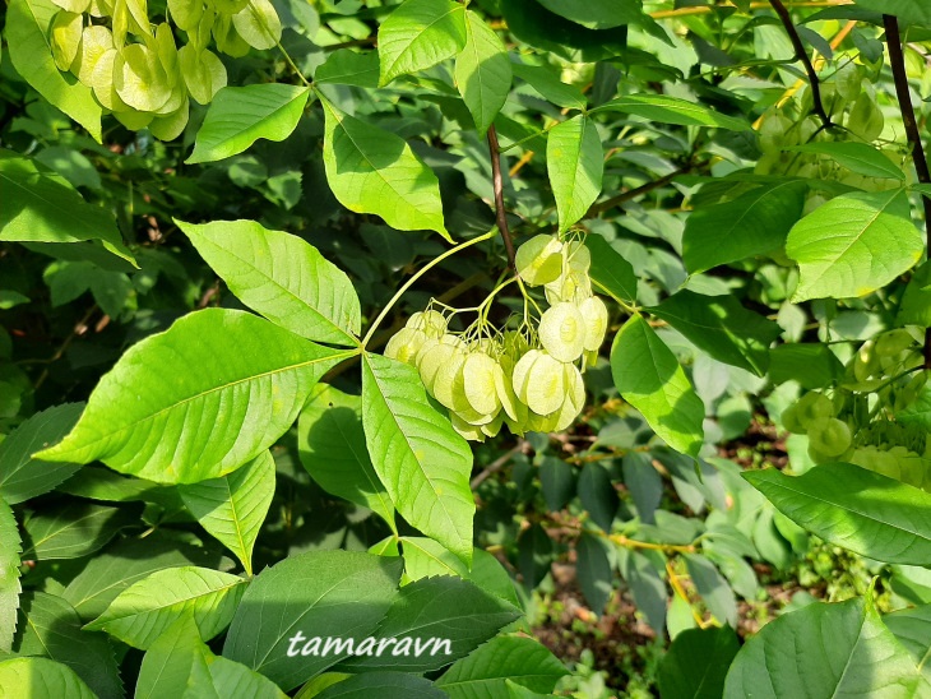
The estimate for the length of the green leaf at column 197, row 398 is 9.9 centimeters.
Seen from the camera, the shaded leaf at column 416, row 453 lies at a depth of 41.7 centimeters.
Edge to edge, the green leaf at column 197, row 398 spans 4.7 centimeters.
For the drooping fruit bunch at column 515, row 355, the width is 5.3 centimeters.
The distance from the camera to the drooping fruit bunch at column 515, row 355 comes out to 47.3 centimeters.
